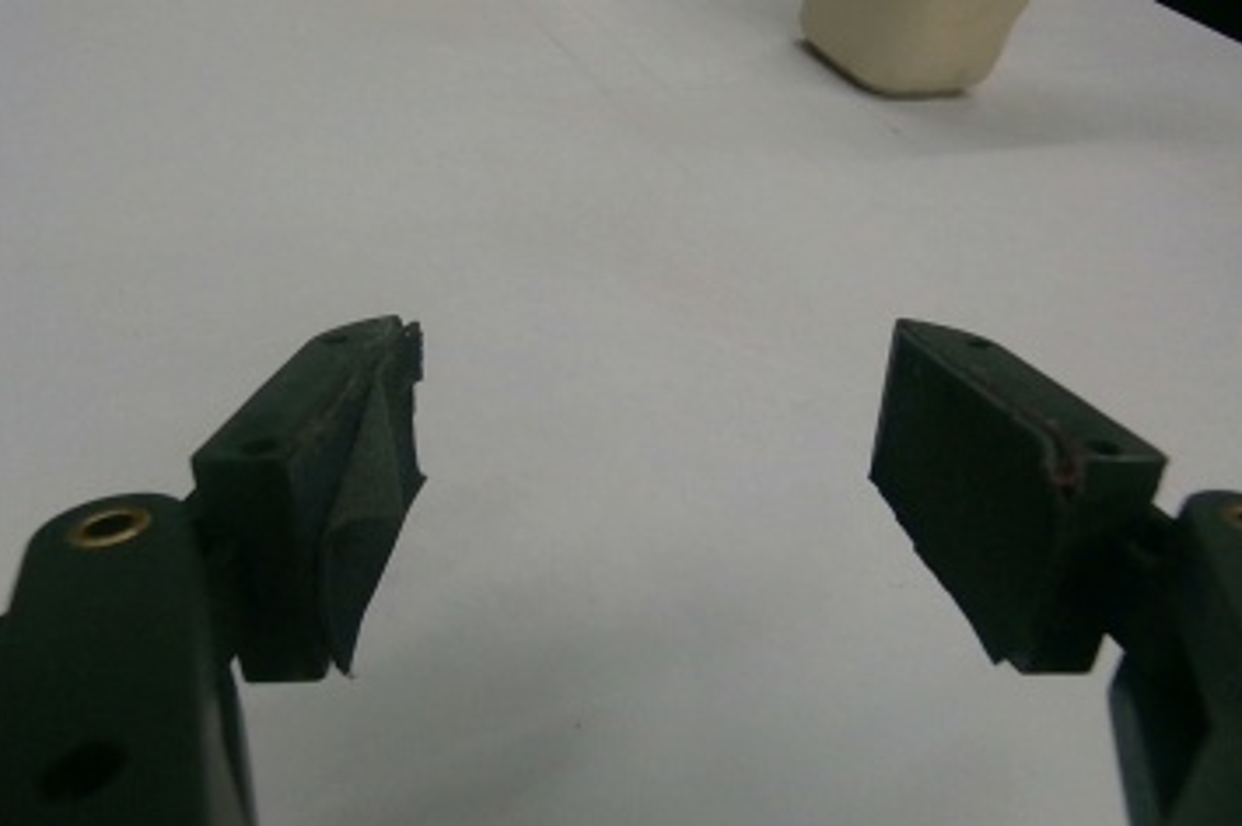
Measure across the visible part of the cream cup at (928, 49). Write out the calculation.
Real span ~ 8.8 cm
Edge pixels: (809, 49), (1002, 49)
Span in pixels = 1002 - 809 = 193 px
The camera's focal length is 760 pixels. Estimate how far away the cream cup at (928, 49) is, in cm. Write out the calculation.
Depth = focal length * real span / span in pixels = 760 * 8.8 / 193 = 34.7 cm
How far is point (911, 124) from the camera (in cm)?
33.9
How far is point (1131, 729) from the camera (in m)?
0.070
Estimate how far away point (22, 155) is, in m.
0.213
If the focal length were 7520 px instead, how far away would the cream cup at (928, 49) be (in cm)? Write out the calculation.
Depth = focal length * real span / span in pixels = 7520 * 8.8 / 193 = 342.9 cm
